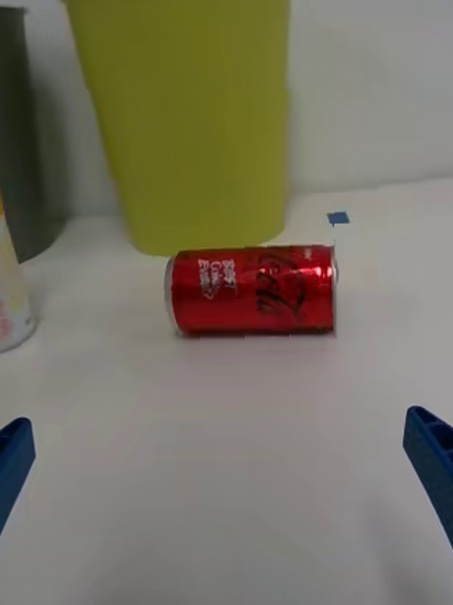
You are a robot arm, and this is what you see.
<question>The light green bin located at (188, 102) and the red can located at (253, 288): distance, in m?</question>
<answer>About 0.185 meters, straight-line.</answer>
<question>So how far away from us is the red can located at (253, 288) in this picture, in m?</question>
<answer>About 0.327 meters from the camera.</answer>
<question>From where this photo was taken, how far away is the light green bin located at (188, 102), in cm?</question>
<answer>42.5 centimeters.</answer>
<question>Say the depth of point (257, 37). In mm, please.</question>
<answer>Looks like 421 millimeters.</answer>
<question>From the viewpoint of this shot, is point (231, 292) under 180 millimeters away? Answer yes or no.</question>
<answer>no</answer>
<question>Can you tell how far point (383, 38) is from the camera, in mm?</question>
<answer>Looks like 569 millimeters.</answer>
